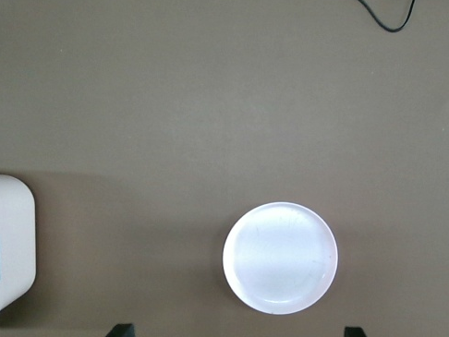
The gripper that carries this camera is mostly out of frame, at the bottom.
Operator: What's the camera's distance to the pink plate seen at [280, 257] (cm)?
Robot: 59.3cm
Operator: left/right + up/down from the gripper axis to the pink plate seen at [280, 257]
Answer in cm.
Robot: 3.8cm right / 7.5cm down
